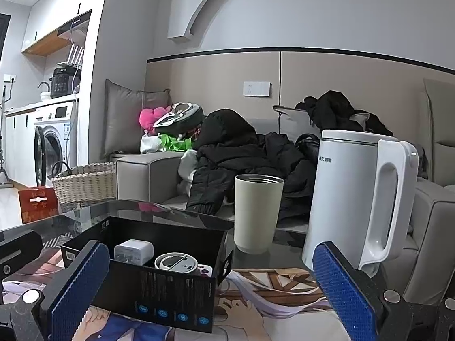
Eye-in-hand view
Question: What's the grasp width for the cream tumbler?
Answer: 7.2 cm

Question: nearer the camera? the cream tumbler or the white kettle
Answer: The white kettle

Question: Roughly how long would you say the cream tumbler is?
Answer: 14.4 cm

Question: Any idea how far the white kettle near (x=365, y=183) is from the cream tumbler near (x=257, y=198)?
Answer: 16.9 cm

